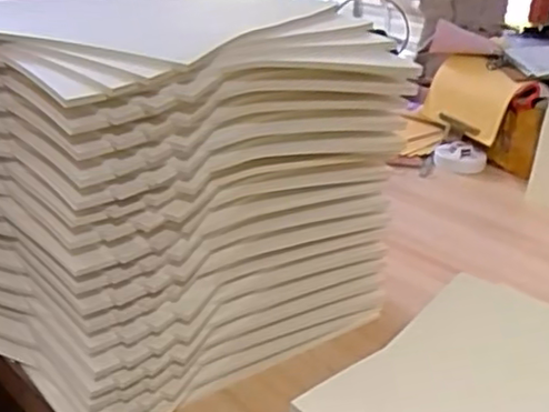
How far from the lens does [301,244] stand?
2.264ft

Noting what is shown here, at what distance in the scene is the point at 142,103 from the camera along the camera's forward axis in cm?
48.9

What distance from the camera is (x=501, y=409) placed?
58.6 cm

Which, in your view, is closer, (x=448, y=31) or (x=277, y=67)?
(x=277, y=67)

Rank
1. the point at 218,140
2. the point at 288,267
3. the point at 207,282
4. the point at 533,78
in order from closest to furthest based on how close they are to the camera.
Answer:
1. the point at 218,140
2. the point at 207,282
3. the point at 288,267
4. the point at 533,78

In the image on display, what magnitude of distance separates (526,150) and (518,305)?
2.304 feet

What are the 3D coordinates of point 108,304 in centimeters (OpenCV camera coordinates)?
(-13.3, 7.9, 55.4)

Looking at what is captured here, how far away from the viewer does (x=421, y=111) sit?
4.428ft

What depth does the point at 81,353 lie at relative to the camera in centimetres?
56.7

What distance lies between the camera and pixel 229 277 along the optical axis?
636 mm

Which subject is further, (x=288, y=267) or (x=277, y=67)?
(x=288, y=267)

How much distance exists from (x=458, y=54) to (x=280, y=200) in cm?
78.0

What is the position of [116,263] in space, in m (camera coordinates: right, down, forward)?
(-0.123, 0.045, 0.539)

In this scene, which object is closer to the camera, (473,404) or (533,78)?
(473,404)

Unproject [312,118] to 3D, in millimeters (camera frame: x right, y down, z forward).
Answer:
(35, -80, 628)

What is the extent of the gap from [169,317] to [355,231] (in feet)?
0.78

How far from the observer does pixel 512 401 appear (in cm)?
58.2

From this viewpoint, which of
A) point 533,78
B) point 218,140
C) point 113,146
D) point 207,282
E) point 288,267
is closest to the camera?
point 113,146

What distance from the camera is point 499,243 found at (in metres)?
1.03

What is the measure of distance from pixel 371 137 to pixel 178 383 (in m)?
0.30

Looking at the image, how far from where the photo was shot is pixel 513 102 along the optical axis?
1.18 meters

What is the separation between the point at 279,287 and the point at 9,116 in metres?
0.30

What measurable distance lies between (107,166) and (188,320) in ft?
0.56
